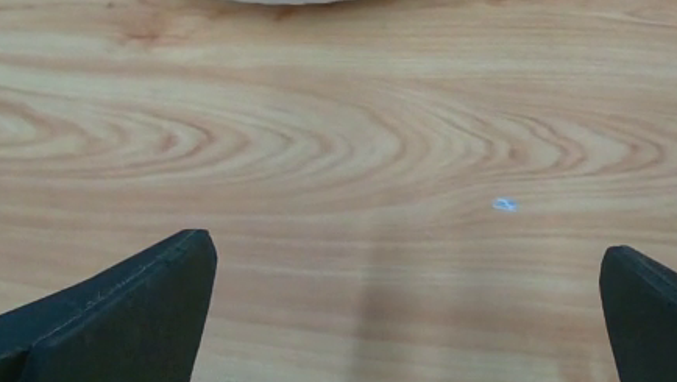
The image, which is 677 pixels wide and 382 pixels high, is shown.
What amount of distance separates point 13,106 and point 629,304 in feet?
0.98

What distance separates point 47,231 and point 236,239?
87 mm

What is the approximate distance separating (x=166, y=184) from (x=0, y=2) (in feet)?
0.50

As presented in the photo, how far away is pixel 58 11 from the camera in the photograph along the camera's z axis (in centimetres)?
34.8

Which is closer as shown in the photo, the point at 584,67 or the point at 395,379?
the point at 395,379

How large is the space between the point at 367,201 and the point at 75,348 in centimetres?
18.1

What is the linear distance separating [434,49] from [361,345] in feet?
0.42

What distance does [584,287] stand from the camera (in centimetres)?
23.6

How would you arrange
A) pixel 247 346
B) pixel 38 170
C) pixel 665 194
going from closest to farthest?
pixel 665 194, pixel 247 346, pixel 38 170

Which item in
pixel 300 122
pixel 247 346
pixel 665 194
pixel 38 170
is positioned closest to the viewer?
pixel 665 194

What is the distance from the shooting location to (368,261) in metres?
0.26

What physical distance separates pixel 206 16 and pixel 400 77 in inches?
4.00

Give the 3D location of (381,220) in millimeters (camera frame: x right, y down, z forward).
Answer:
(17, 11, 265)

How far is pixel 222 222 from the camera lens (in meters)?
0.28

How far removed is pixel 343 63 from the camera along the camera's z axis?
295mm

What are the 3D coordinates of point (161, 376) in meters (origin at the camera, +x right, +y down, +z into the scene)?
(-0.032, 0.034, 0.127)

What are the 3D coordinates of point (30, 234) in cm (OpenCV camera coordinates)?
(-13.2, 1.9, 30.5)

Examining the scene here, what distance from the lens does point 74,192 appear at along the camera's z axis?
307 millimetres

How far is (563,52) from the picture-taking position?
27.0cm

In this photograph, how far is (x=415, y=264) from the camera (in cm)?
25.5

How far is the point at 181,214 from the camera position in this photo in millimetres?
289

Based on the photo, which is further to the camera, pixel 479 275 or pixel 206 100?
pixel 206 100

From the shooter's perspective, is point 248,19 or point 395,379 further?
point 248,19
